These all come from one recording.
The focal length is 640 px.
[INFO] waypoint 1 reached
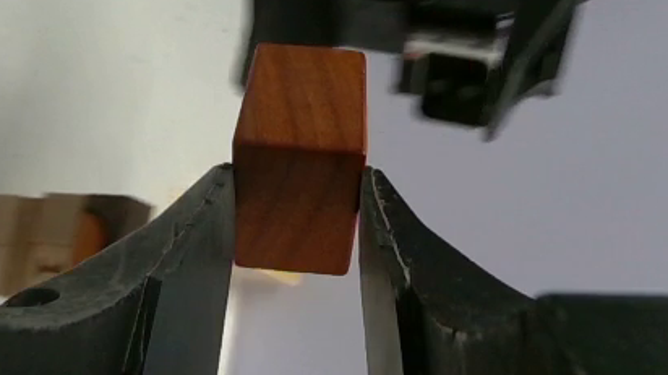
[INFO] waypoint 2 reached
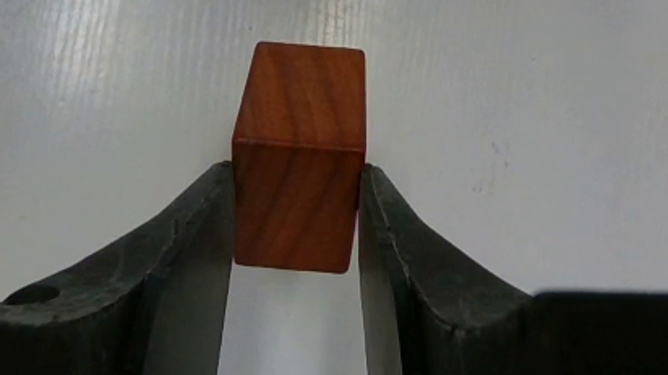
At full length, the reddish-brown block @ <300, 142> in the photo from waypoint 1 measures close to six centimetres.
